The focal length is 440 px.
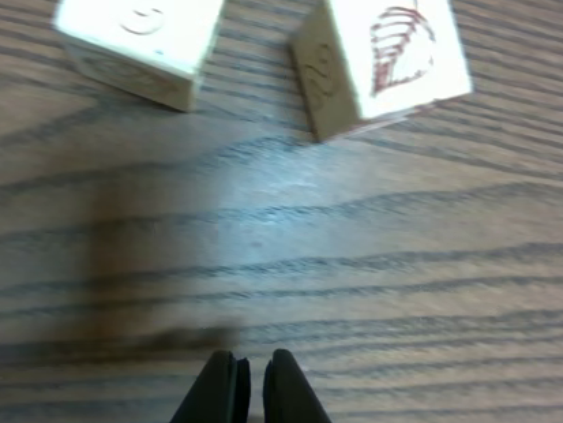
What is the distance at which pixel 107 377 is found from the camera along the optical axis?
0.372ft

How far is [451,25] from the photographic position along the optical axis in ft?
0.35

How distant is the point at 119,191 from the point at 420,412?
10.9cm

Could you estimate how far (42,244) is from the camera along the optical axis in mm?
111

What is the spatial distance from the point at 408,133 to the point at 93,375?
0.11 meters

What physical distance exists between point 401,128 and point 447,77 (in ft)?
0.10

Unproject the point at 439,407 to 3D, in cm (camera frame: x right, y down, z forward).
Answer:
(4.7, 5.9, 13.7)

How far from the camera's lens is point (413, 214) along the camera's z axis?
5.40 inches

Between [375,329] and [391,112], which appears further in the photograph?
[375,329]

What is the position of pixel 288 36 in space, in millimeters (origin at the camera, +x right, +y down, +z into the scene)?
(2, -51, 130)

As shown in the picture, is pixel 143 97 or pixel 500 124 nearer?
pixel 143 97

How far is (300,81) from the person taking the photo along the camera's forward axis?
13.0cm

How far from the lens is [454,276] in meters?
0.14

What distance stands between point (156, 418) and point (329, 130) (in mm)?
90

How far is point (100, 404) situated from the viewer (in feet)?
0.37

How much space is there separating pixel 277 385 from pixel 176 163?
0.222ft

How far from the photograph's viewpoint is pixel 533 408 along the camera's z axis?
0.14 metres

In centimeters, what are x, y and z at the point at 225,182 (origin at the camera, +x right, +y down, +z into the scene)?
(-1.6, -0.8, 12.4)

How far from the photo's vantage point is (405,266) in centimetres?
13.6

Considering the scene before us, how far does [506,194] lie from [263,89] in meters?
0.08

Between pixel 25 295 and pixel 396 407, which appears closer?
pixel 25 295
